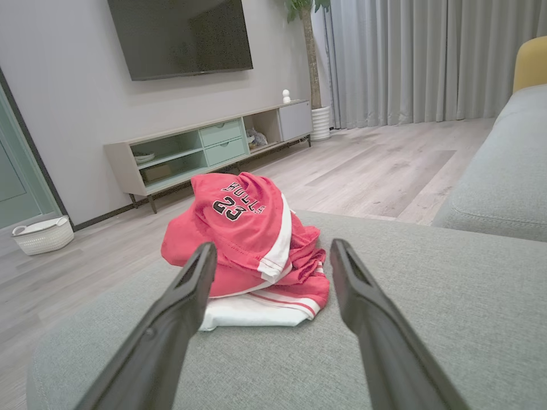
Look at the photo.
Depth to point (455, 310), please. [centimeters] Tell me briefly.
Relative to the camera, point (455, 310) sits at a depth of 23.9 cm.
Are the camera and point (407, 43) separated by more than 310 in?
No
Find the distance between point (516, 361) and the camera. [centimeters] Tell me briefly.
Along the camera's viewing axis, point (516, 361) is 18.5 cm out.
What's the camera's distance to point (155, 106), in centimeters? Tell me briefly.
Point (155, 106) is at a depth of 226.0 cm.
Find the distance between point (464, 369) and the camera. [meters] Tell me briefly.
The range from the camera to point (464, 369) is 0.189 m.
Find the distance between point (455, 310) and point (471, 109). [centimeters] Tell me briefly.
The straight-line distance between point (455, 310) and point (471, 109) is 358.5 cm.
